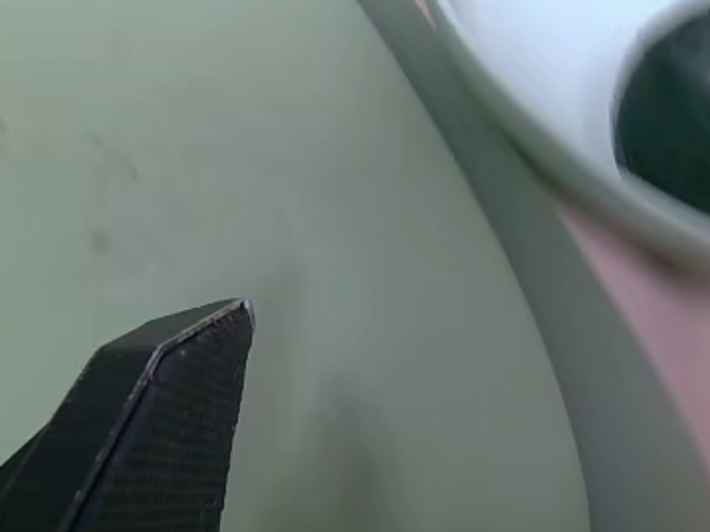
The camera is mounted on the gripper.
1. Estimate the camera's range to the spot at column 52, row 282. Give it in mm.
Looks like 139 millimetres.
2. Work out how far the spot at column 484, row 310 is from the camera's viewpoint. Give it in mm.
Roughly 151 millimetres from the viewpoint.
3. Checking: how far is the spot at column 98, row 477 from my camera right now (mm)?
Maybe 65 millimetres.
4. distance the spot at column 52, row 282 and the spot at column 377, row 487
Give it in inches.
My estimate is 2.6 inches.
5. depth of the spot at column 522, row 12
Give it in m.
0.201 metres from the camera.
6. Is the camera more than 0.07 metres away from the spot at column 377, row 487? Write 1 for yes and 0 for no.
1
